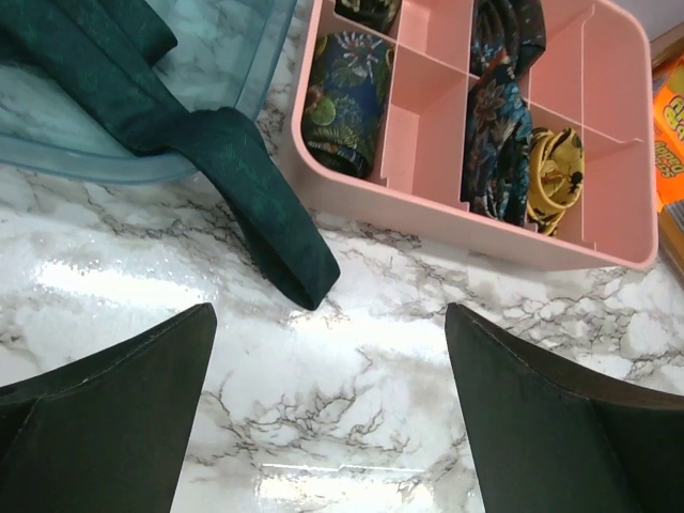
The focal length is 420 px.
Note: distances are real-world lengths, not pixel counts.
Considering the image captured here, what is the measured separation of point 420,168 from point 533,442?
0.284 metres

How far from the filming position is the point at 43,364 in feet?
0.775

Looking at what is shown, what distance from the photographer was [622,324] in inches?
16.76

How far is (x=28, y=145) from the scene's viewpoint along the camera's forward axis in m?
0.185

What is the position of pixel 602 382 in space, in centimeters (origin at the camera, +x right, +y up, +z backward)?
(4.9, -2.3, -7.9)

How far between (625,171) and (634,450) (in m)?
0.388

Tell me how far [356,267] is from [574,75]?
0.847ft

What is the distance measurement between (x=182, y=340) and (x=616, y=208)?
37.9 cm

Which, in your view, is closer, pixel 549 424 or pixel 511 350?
pixel 549 424

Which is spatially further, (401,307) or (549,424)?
(401,307)

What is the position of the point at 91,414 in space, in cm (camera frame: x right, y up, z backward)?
(-4.8, -2.9, -7.9)

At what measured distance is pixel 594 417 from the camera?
0.060 metres

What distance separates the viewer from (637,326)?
0.434 meters

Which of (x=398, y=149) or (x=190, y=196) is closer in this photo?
(x=190, y=196)

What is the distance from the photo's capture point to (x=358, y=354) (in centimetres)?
31.0

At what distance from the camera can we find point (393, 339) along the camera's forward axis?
0.323 m

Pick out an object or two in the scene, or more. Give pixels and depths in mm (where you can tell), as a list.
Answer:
- clear blue bin (75, 162)
- dark floral coil (344, 102): 245 mm
- pink divided tray (470, 230): 290 mm
- dark teal tie (248, 184)

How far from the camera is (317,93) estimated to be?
0.816ft
